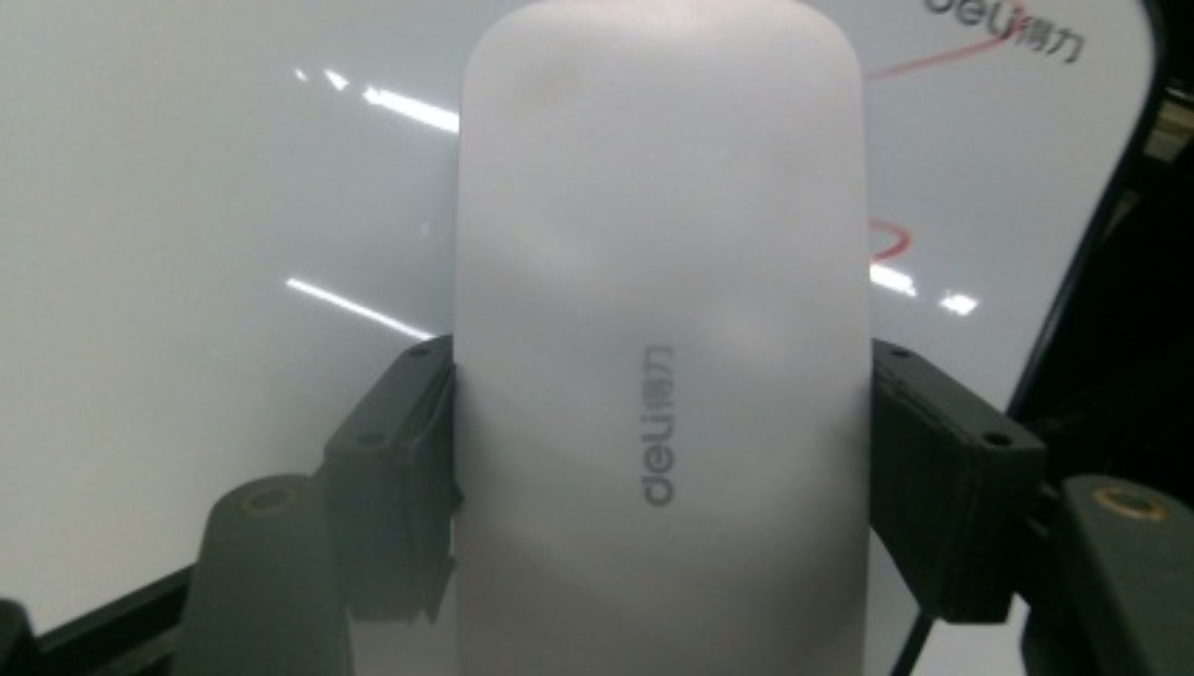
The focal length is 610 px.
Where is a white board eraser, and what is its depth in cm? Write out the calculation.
Location: (665, 336)
Opposite edges: (457, 338), (868, 338)
Size in pixels = 868 - 457 = 411 px
True size ~ 5.8 cm
Distance from the camera = focal length * true size / size in pixels = 610 * 5.8 / 411 = 8.6 cm
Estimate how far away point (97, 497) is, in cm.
13.4
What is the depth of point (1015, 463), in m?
0.066
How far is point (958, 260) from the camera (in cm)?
11.2
